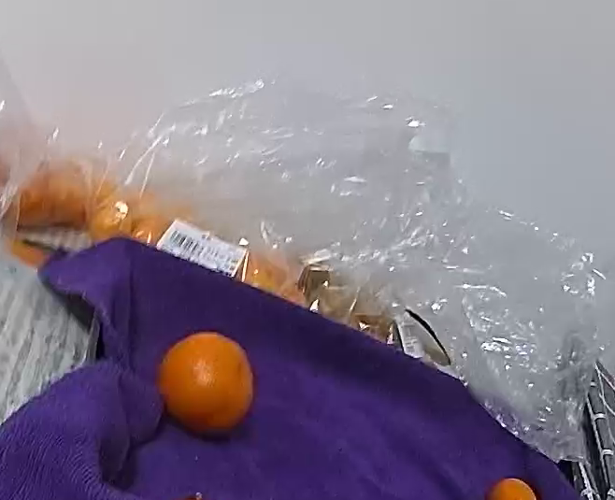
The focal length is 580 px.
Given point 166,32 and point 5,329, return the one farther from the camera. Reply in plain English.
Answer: Point 166,32 is more distant.
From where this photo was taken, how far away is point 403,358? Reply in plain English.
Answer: 387 mm.
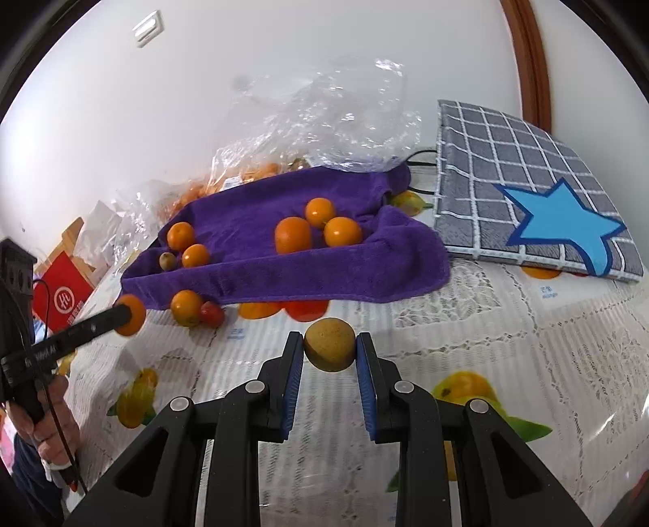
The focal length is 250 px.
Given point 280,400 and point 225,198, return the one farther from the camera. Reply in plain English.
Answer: Point 225,198 is more distant.
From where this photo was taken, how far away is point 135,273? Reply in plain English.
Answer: 262 mm.
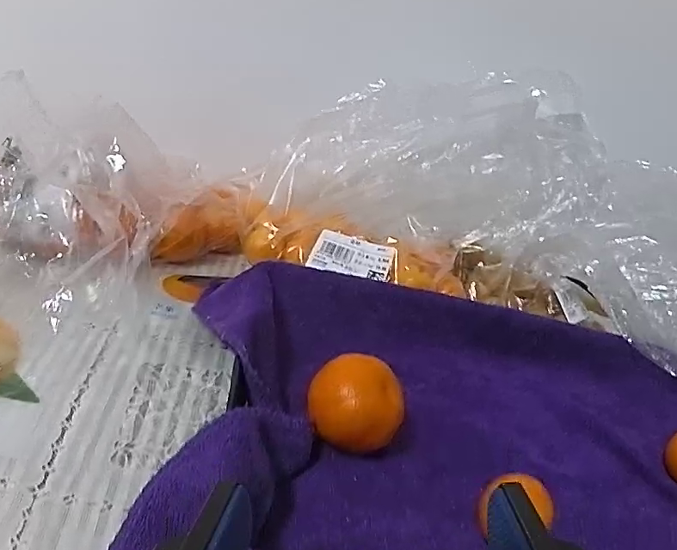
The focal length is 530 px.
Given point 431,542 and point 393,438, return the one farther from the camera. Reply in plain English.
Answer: Point 393,438 is more distant.
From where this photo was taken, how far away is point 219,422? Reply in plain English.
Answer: 175 mm.
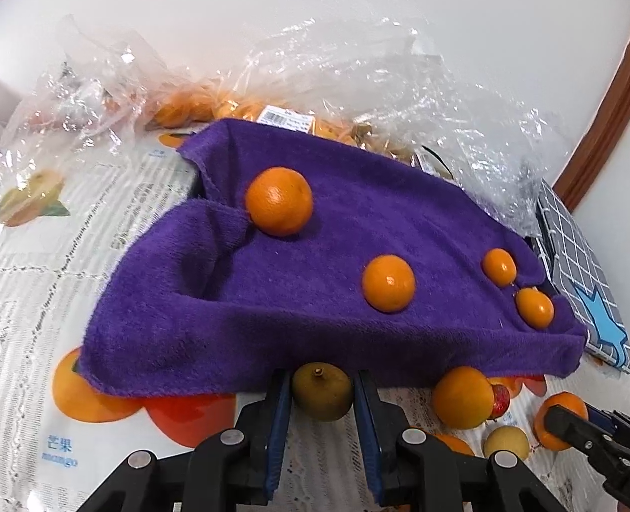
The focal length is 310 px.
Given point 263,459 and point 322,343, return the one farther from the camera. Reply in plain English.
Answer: Point 322,343 is more distant.
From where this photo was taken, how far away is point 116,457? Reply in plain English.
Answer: 78 mm.
